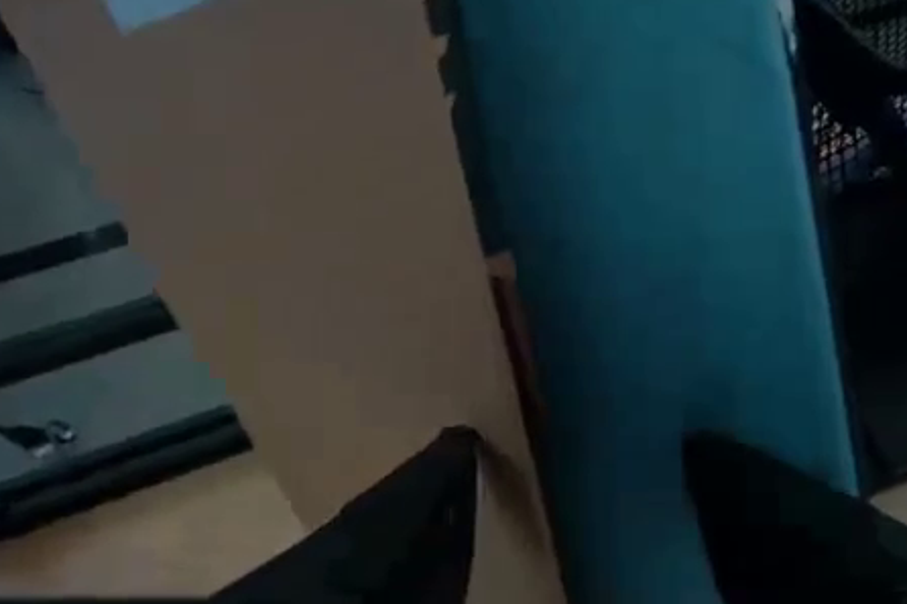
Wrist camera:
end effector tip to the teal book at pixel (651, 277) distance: 1.3 in
